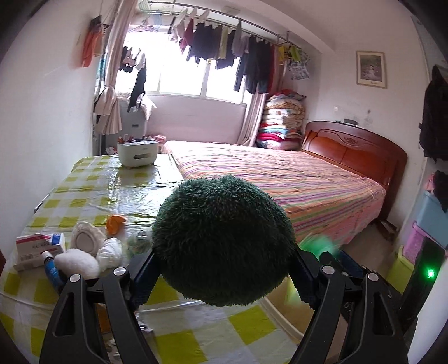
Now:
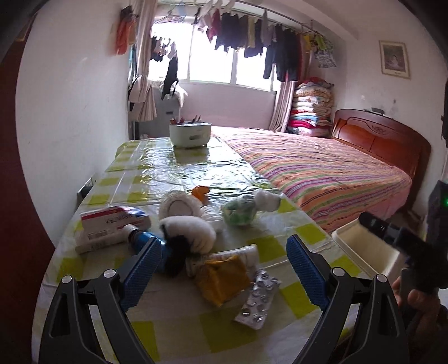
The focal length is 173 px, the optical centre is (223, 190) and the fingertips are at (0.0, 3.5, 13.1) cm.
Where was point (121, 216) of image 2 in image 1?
[43, 243]
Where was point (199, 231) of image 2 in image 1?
[75, 268]
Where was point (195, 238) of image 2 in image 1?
[73, 274]
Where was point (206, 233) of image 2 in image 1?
[82, 270]
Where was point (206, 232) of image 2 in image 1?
[82, 269]
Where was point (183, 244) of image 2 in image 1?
[64, 277]
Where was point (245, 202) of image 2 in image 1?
[139, 239]
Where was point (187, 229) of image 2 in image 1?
[66, 266]
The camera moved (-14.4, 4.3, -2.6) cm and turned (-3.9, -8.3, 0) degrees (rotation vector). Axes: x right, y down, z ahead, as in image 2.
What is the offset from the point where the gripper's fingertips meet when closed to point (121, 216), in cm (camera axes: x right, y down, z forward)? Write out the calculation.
Match in image 1: (43, 243)
Lens distortion: too large to triangulate
Depth ≈ 25.8 cm
Right of the camera ≈ -17.6 cm
Down from the camera ≈ 4.6 cm
Offset = (right, down, depth) - fingertips = (-17.6, 4.6, 25.8) - (0.0, 3.5, 13.1) = (-17.6, 1.1, 12.7) cm
Between the fingers? no
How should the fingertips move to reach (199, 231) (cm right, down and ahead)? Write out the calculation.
Match in image 1: (75, 268)
Lens distortion: too large to triangulate
Depth ≈ 20.8 cm
Right of the camera ≈ -3.0 cm
Down from the camera ≈ 5.1 cm
Offset = (right, down, depth) - fingertips = (-3.0, 5.1, 20.8) - (0.0, 3.5, 13.1) = (-3.0, 1.6, 7.7) cm
Between the fingers? no
